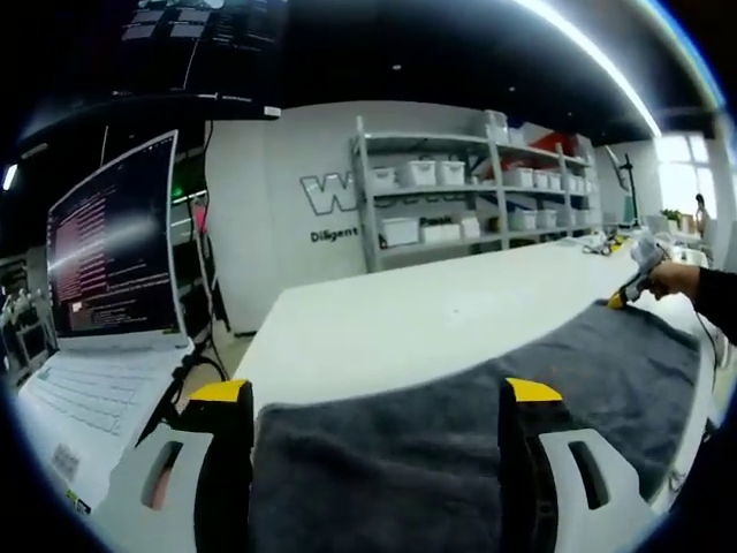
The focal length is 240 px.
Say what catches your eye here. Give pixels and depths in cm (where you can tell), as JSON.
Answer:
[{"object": "white table", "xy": [427, 316], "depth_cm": 53.7}, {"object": "dark grey towel", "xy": [484, 403], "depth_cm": 24.0}, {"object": "open laptop", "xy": [109, 265]}]

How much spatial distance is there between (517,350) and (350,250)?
8.077 feet

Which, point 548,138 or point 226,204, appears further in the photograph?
point 548,138

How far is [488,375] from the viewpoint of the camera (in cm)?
29.0

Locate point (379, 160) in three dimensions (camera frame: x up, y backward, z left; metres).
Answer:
(1.313, -2.592, -0.073)

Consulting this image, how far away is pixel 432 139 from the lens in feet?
7.075

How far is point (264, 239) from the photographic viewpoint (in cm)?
229.4

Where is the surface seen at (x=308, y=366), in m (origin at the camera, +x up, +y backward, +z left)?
(-0.157, -0.390, 0.111)

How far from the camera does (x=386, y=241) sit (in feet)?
7.964

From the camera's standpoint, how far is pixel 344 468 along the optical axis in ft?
0.595

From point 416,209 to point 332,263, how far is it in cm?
117.1

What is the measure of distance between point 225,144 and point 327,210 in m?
1.412

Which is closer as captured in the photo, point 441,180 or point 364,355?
point 364,355

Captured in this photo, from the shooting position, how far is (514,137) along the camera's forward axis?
92.70 inches

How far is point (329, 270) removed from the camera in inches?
105.47

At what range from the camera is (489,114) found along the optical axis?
7.236ft

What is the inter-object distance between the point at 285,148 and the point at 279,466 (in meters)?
2.851

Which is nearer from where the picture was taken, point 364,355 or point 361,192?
point 364,355
